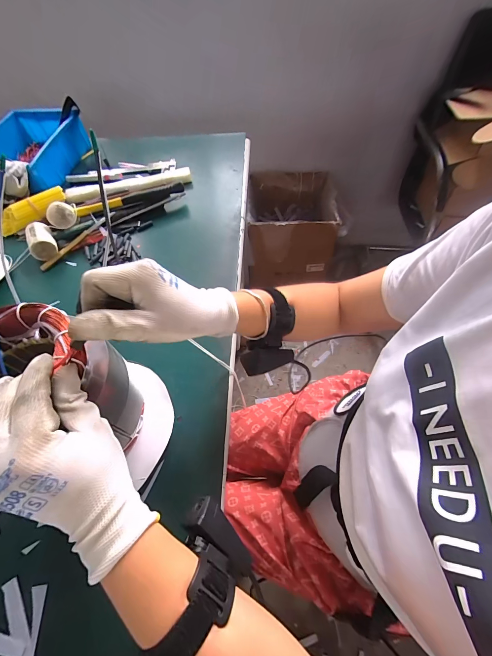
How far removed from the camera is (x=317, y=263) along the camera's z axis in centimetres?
129.3

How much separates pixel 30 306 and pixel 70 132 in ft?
2.373

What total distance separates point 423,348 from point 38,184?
86.2 centimetres

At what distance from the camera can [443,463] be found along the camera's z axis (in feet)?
0.682

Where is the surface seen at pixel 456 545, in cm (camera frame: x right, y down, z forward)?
(12.8, 13.2, 17.0)

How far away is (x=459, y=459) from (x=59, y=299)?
0.615 m

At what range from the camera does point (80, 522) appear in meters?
0.188

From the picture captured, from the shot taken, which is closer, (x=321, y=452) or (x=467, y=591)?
(x=467, y=591)

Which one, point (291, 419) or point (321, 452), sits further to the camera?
point (291, 419)

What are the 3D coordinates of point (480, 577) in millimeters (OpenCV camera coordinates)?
(130, 137, 155)

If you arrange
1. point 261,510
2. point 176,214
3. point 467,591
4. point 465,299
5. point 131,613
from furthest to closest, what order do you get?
1. point 176,214
2. point 261,510
3. point 465,299
4. point 131,613
5. point 467,591

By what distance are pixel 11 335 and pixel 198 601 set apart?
11.24 inches

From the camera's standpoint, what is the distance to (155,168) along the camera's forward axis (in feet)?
2.386

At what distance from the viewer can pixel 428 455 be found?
8.57 inches

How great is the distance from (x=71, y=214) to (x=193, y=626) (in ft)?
2.171

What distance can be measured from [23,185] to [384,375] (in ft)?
2.655

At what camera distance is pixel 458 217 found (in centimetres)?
91.5

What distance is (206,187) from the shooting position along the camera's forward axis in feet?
2.318

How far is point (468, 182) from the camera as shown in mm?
860

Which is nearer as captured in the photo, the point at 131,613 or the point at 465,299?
the point at 131,613

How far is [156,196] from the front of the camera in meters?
0.625

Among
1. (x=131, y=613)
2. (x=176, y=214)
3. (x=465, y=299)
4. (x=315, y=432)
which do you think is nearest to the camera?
(x=131, y=613)

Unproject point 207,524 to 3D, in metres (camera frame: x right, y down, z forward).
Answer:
(-0.035, 0.174, 0.246)
